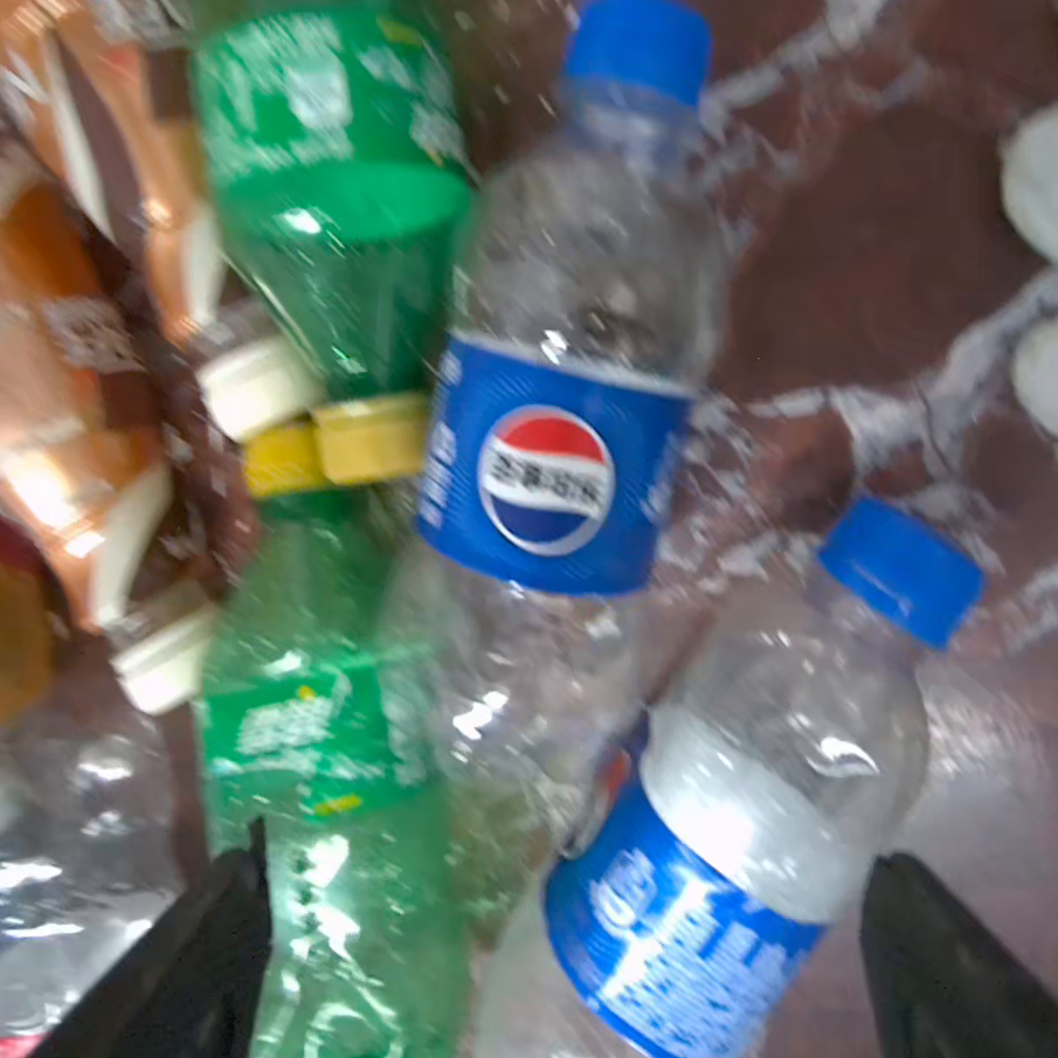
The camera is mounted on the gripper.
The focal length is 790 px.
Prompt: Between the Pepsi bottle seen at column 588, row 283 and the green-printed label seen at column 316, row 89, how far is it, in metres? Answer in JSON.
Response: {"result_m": 0.070}

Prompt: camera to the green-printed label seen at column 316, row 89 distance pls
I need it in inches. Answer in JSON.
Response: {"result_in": 6.5}

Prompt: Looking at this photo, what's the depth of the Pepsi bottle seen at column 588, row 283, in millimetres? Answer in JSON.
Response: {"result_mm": 153}

